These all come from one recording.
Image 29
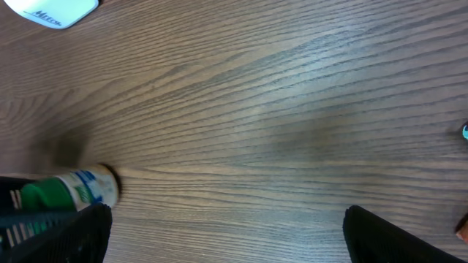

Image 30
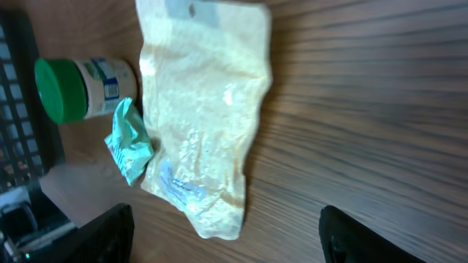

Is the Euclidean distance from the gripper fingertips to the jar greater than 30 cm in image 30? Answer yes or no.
No.
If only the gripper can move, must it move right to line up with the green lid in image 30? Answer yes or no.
No.
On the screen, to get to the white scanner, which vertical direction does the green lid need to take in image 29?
up
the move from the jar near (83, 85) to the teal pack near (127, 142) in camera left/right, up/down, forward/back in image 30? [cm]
right: 2.8, down: 5.9, forward: 3.7
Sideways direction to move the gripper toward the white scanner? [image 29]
left
